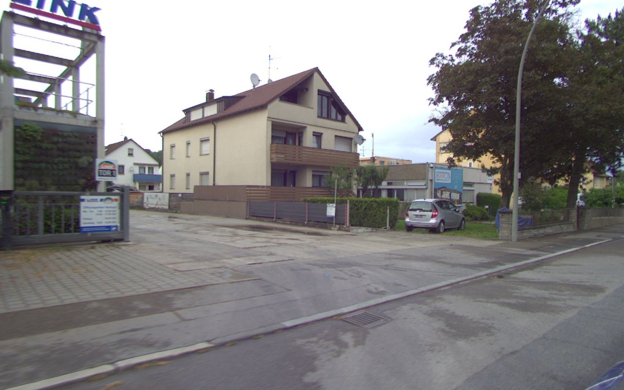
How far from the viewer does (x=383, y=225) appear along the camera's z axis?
66.0 ft

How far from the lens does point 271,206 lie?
21.6 m

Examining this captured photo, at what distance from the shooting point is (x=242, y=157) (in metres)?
26.6

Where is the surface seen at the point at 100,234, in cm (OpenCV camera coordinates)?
(-602, 108, 1071)

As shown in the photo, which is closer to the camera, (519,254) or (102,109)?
(519,254)

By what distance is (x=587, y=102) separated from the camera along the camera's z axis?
16563 millimetres

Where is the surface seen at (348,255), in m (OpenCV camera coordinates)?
(0.94, 1.50, 10.22)

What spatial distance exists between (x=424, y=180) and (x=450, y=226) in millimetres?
14025

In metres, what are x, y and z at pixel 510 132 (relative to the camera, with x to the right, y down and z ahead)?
(8.49, -2.60, 17.57)

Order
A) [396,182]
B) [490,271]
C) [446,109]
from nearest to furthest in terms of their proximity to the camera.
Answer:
[490,271] < [446,109] < [396,182]

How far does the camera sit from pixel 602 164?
21.7 metres

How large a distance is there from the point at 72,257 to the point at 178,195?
2210 cm

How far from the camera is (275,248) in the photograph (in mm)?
11172

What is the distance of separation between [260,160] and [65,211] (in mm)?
14527

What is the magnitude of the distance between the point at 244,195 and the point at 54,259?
15.3m

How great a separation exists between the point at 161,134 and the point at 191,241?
27175 millimetres

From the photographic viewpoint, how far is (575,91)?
17028mm

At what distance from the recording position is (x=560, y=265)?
10076 mm

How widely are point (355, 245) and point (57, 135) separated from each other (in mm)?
9703

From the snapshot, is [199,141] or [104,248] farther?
[199,141]

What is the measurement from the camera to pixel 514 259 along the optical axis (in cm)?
1059

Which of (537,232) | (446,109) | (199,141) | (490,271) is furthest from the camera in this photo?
(199,141)

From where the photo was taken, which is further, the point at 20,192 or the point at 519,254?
the point at 519,254
